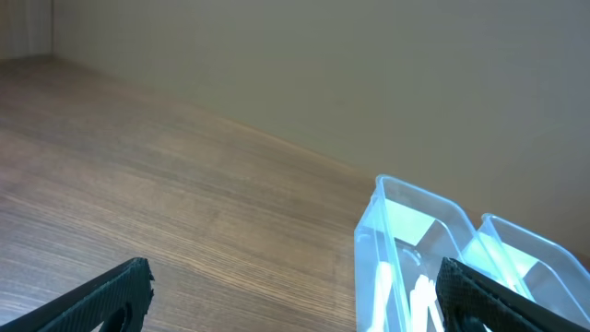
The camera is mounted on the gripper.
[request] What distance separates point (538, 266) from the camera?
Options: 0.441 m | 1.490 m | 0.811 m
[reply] 0.441 m
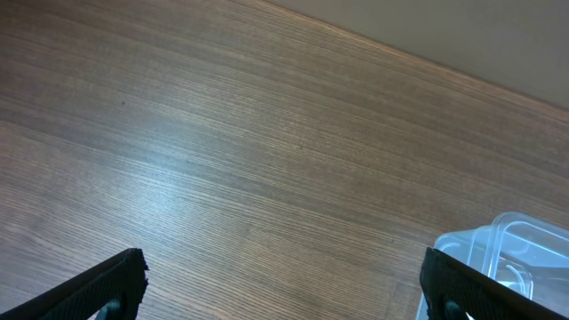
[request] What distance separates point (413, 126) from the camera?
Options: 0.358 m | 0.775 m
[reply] 0.358 m
